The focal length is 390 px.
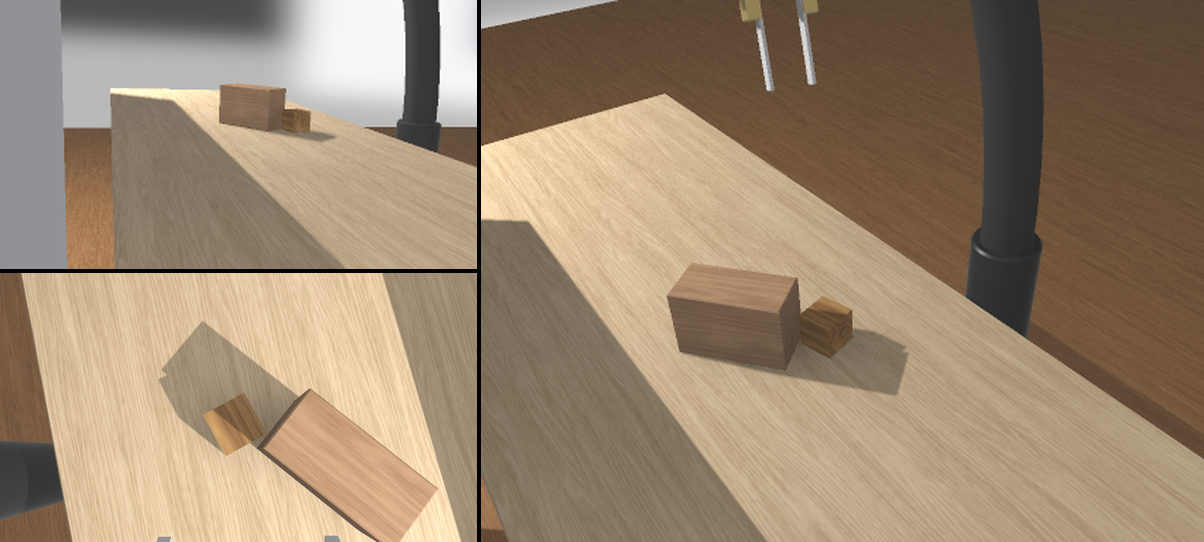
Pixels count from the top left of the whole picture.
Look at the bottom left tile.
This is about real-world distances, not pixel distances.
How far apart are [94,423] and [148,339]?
0.10 m

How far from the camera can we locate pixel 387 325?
0.39 m

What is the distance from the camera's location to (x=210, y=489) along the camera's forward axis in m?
0.37

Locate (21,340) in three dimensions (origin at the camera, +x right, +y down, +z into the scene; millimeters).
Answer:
(-678, -209, 1215)

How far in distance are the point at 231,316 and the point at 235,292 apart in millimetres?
26

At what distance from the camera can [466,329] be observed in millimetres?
394

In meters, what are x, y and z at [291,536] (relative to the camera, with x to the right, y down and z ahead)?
(0.051, 0.122, 0.369)

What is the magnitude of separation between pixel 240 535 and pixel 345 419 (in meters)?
0.15

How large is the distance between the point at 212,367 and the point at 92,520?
18.6 centimetres

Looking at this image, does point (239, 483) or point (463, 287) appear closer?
point (239, 483)

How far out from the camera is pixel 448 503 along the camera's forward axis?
37.4 cm

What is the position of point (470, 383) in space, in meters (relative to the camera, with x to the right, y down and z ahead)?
(0.231, -0.024, 0.388)

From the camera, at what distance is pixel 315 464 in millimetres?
295

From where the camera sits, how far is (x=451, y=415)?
38.4cm

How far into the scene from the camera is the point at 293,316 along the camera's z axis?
0.39 m

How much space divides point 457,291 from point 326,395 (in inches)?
6.88

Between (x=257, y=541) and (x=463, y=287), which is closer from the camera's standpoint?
(x=257, y=541)

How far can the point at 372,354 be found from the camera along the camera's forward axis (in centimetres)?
39.0

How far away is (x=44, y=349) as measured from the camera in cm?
38.5

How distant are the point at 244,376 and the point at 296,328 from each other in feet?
0.24
